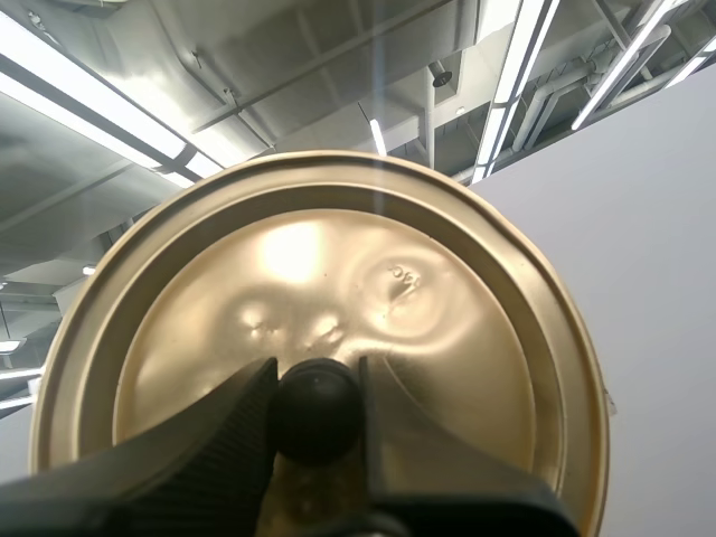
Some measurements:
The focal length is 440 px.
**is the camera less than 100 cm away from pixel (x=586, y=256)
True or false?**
True.

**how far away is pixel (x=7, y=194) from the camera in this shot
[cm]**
201.7

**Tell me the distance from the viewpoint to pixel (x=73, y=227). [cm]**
241.5

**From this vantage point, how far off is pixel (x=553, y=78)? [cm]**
292.0

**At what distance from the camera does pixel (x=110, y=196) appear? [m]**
2.290

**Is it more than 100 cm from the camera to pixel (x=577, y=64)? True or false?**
True.

